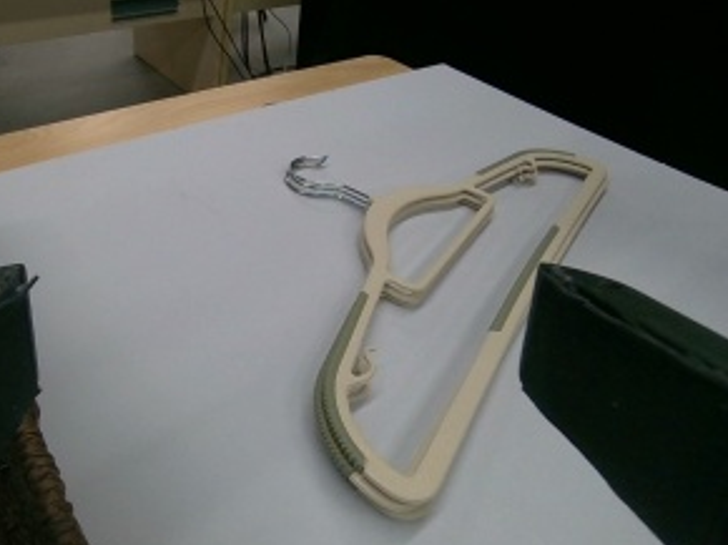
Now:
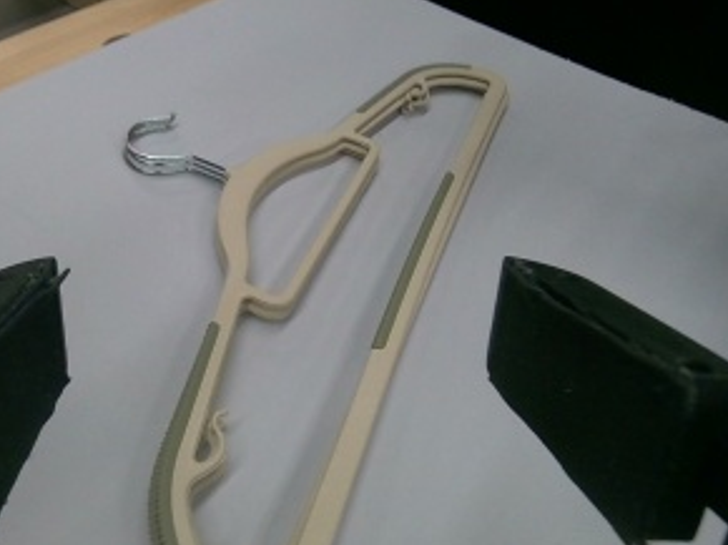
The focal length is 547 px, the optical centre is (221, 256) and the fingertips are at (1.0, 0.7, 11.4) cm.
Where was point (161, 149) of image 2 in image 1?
[315, 179]
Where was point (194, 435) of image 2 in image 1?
[351, 358]
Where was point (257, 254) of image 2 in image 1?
[394, 258]
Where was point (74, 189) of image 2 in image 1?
[247, 196]
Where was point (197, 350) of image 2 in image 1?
[350, 308]
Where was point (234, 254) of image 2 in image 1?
[378, 252]
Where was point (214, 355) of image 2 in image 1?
[365, 311]
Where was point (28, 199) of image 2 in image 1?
[213, 197]
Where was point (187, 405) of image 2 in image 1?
[344, 339]
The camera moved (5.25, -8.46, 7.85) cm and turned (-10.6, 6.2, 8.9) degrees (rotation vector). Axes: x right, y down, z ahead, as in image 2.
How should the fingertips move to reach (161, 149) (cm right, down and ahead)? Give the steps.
Match in image 1: (315, 179)
Lens distortion: small
Without the rotation = (315, 179) rotated by (10.6, -6.2, -8.9) degrees = (236, 64)
Disparity in y = 64 - 149 = -85 px
Pixels from centre = 64 - 256 = -192 px
Depth = (focal length * move down - pixels from centre * move ahead) / disparity = (547 * (-8.46) - (-192) * 7.85) / (-85) = (-4627.62 - (-1507.2)) / (-85) = -3120.42 / (-85) = 36.7 cm
Right of the camera = (x - centre x) * depth / focal length = (161 - 221) * 36.7 / 547 = -4.0 cm
Down from the camera = (y - centre y) * depth / focal length = (149 - 256) * 36.7 / 547 = -7.2 cm
From the fingertips = (right, down, depth) - fingertips = (-4.0, -7.2, 36.7) - (1.0, 0.7, 11.4) = (-5.0, -7.9, 25.3) cm
Between the fingers? no
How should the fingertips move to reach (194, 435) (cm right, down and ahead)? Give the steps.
Match in image 1: (351, 358)
Lens distortion: small
Without the rotation = (351, 358) rotated by (10.6, -6.2, -8.9) degrees = (294, 239)
Disparity in y = 239 - 435 = -196 px
Pixels from centre = 239 - 256 = -17 px
Depth = (focal length * move down - pixels from centre * move ahead) / disparity = (547 * (-8.46) - (-17) * 7.85) / (-196) = (-4627.62 - (-133.45)) / (-196) = -4494.17 / (-196) = 22.9 cm
Right of the camera = (x - centre x) * depth / focal length = (194 - 221) * 22.9 / 547 = -1.1 cm
Down from the camera = (y - centre y) * depth / focal length = (435 - 256) * 22.9 / 547 = 7.5 cm
From the fingertips = (right, down, depth) - fingertips = (-1.1, 7.5, 22.9) - (1.0, 0.7, 11.4) = (-2.1, 6.8, 11.5) cm
Between the fingers? no
